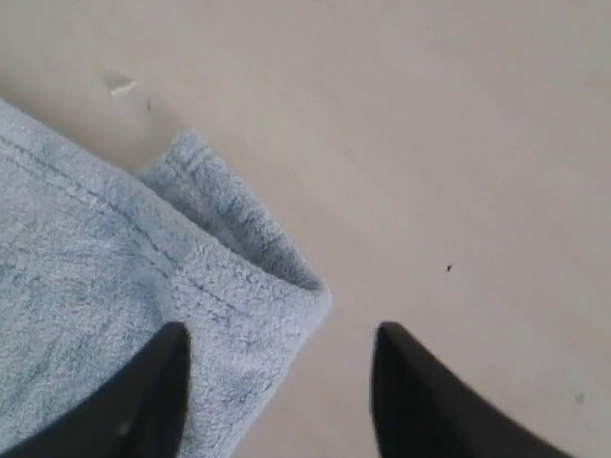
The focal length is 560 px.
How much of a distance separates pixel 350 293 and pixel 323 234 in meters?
0.031

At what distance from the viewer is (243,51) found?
0.302m

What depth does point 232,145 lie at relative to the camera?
0.935ft

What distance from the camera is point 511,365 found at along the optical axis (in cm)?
25.5

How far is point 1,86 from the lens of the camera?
297 mm

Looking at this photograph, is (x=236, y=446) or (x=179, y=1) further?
(x=179, y=1)

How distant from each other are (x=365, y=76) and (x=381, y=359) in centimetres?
22.0

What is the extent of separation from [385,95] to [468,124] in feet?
0.146

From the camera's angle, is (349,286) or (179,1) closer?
(349,286)

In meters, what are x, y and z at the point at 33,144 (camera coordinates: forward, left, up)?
(0.281, 0.139, 0.043)

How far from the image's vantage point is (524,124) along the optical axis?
288mm

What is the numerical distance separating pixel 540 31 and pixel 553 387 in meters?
0.183

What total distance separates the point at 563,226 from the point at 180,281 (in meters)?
0.182

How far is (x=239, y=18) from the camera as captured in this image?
308 millimetres

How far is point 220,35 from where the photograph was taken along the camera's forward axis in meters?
0.305

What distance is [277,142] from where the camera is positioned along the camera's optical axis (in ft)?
0.938

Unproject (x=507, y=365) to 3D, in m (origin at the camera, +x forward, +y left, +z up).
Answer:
(0.255, -0.089, -0.060)

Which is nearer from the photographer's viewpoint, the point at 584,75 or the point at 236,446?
the point at 236,446

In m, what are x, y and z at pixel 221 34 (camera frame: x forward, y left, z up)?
(0.305, 0.046, 0.107)

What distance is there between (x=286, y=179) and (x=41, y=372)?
0.143m

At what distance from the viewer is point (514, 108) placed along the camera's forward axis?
291 millimetres

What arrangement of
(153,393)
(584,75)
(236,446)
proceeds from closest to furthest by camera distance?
(153,393) → (236,446) → (584,75)

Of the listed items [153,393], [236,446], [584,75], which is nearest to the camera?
[153,393]
